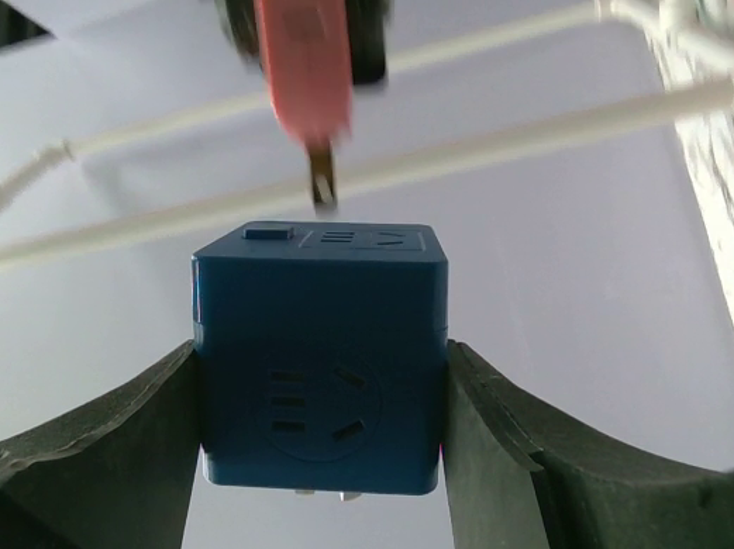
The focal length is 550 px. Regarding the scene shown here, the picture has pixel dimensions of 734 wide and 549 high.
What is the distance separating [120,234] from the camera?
0.52m

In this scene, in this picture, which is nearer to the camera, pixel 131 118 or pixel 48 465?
pixel 48 465

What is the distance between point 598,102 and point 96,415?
776 millimetres

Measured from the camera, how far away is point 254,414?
126mm

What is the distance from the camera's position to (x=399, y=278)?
0.12 metres

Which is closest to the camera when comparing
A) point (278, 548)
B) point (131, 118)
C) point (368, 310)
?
point (368, 310)

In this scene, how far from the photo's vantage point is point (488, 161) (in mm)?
461

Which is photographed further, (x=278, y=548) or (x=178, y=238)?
(x=178, y=238)

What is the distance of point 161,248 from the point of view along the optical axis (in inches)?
33.80

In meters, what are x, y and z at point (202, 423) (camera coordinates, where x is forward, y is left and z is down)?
(0.128, 0.039, 0.035)

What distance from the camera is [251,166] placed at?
0.86 metres

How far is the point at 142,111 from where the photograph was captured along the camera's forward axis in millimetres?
930

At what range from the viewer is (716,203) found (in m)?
0.62

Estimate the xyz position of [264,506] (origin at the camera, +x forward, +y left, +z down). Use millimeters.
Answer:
(733, 139, 313)

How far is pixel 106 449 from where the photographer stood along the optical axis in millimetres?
82

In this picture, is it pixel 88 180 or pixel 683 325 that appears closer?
pixel 683 325

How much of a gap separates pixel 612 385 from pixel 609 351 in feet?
0.13

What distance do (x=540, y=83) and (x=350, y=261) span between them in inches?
28.84

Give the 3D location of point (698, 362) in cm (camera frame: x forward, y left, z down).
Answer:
(64.8, -38.7, 10.3)

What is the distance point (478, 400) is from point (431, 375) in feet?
0.07

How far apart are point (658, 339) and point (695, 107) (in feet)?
1.06

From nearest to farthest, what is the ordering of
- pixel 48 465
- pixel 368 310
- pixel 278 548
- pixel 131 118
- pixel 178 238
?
1. pixel 48 465
2. pixel 368 310
3. pixel 278 548
4. pixel 178 238
5. pixel 131 118

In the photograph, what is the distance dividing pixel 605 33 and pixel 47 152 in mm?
840
